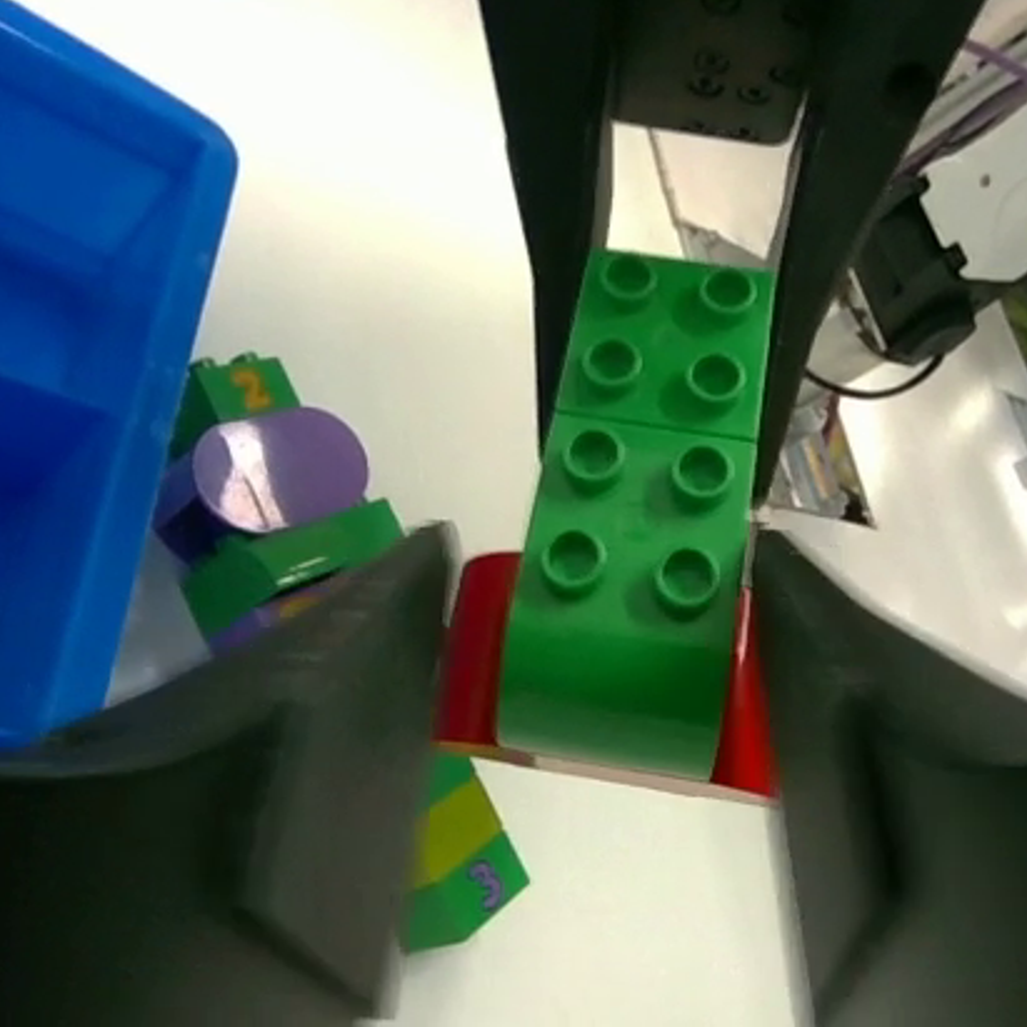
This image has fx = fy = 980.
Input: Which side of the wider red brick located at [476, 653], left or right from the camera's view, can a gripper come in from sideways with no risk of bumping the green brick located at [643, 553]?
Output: left
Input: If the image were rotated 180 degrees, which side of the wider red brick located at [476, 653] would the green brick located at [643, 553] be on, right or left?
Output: left
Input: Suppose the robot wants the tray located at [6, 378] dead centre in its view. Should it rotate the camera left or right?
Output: left
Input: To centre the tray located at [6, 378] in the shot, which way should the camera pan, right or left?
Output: left
